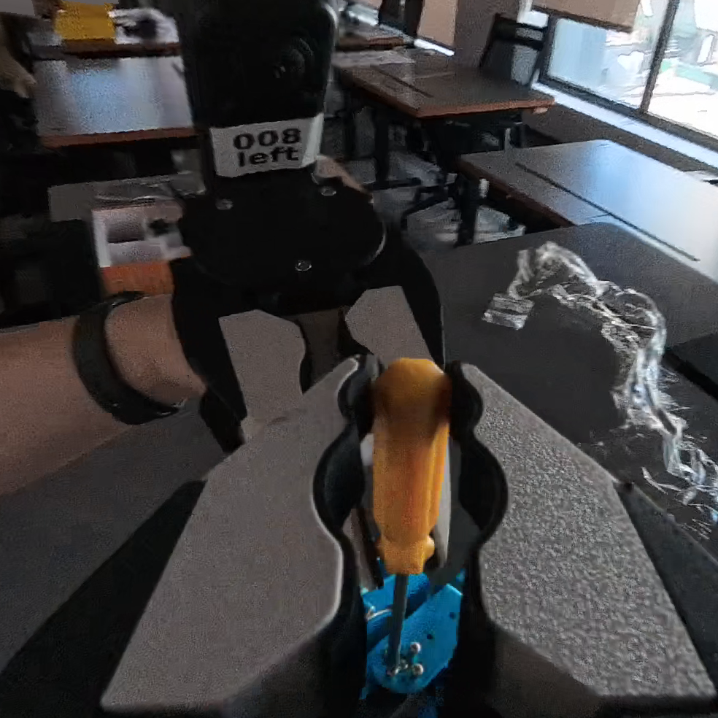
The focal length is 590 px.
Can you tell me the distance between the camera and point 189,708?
0.062 metres

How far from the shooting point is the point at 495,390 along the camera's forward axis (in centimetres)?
11.7

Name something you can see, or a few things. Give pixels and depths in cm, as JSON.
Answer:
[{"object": "handle", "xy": [407, 473], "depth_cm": 13.8}]

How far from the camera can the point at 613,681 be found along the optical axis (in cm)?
5.9

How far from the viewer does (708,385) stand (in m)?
0.505

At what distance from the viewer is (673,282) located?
65.3 centimetres

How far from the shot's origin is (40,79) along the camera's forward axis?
2813mm

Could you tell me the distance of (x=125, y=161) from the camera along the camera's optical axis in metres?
2.439

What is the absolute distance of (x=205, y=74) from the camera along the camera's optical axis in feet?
0.616

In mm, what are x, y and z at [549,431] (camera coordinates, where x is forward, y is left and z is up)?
(102, -35, -14)

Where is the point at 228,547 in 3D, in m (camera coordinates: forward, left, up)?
(0.083, 0.018, -0.027)
